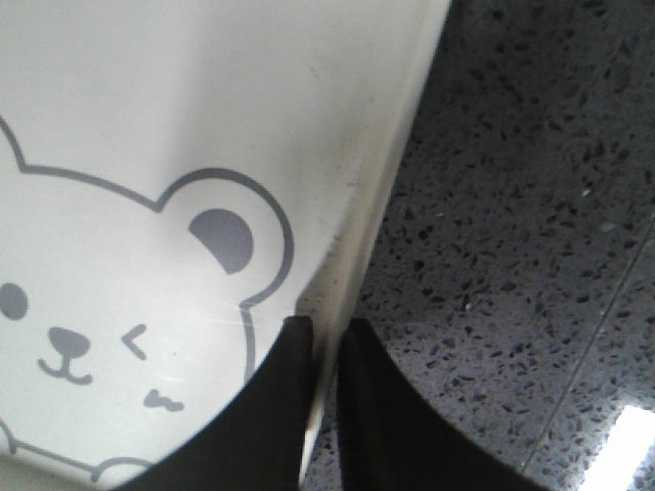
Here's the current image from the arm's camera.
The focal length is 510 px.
Input: I'd like to know which is nearer the camera: the spot at pixel (88, 371) or the spot at pixel (326, 154).
Output: The spot at pixel (326, 154)
Input: So how far away from us is the spot at pixel (127, 214) in this picture?
Output: Around 4.9 in
Input: Which is nearer to the camera, would you say: the spot at pixel (210, 24) or the spot at pixel (548, 405)?
Output: The spot at pixel (210, 24)
